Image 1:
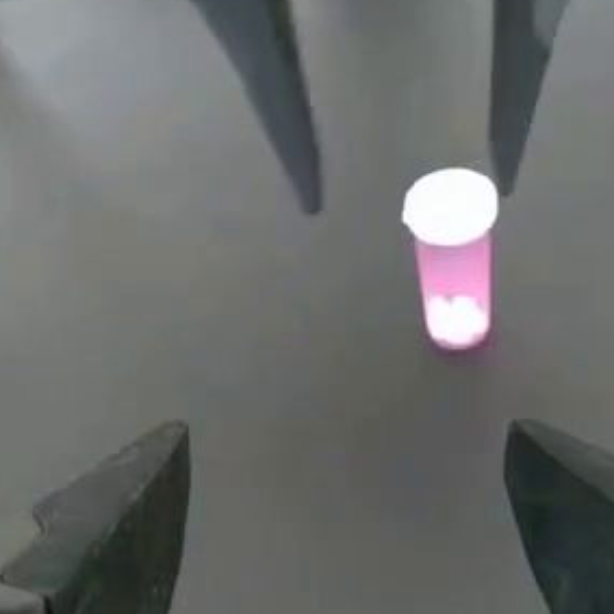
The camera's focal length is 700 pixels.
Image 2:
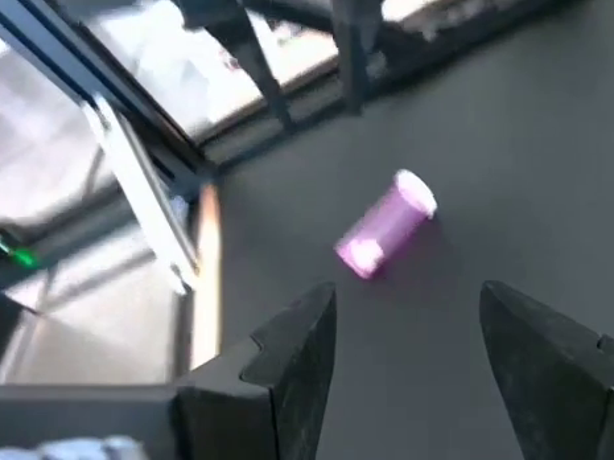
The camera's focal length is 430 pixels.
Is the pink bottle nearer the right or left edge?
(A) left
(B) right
(B) right
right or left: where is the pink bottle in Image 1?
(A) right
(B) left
(A) right
